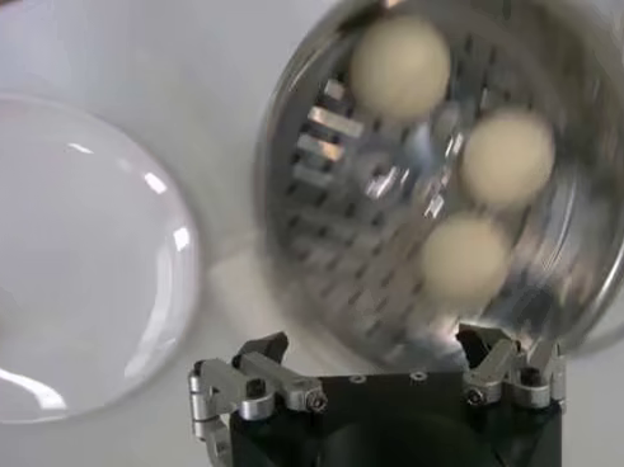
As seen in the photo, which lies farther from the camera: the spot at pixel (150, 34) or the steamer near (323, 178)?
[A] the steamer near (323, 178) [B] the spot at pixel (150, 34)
B
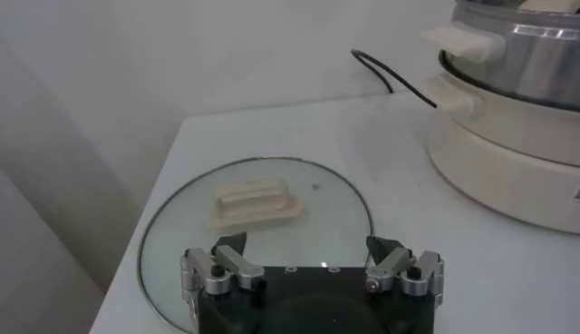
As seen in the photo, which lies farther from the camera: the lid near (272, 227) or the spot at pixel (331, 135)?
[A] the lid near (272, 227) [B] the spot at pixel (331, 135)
B
